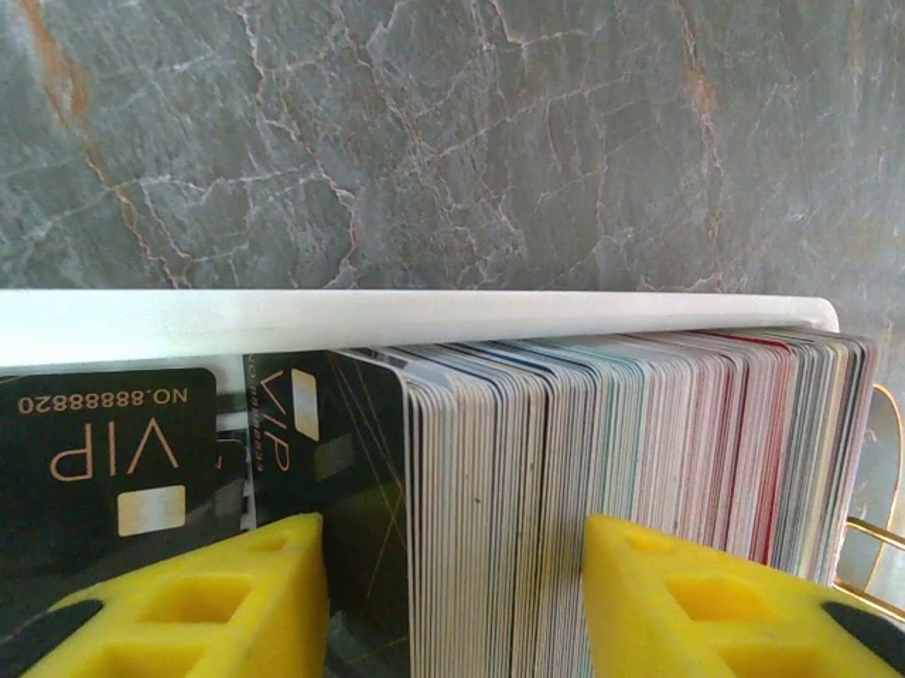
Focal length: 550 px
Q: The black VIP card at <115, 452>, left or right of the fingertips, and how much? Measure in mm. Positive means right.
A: -61
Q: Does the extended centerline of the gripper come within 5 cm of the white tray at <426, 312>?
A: yes
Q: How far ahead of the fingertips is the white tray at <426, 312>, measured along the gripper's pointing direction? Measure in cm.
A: 1.0
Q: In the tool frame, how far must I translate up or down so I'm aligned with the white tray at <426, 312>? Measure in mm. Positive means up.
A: 38
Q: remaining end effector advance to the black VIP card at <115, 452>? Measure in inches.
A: 0.4
